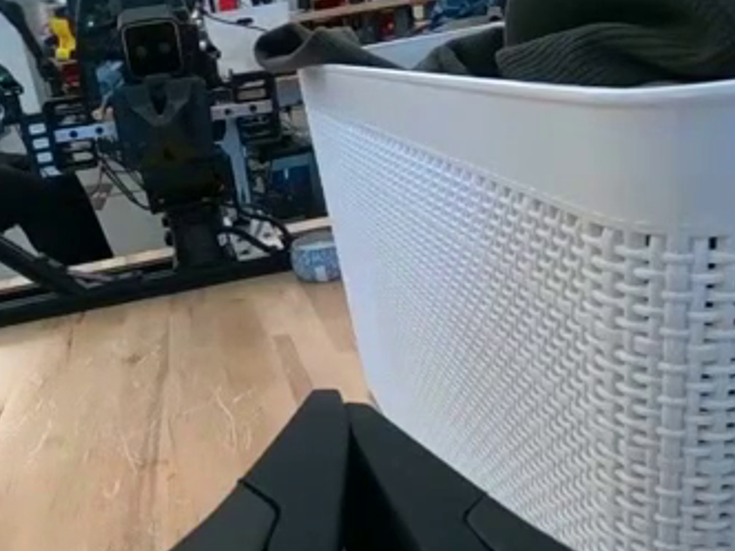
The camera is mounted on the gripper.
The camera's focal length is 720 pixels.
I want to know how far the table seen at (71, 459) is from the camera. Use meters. It's roughly 0.448 m from the lens.
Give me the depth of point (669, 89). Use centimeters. 13.2 cm, roughly.
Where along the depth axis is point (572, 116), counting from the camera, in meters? It's about 0.152 m away.
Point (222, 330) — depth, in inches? 24.5 in, roughly.
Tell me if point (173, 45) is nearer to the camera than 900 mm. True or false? True
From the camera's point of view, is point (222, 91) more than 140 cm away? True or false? False
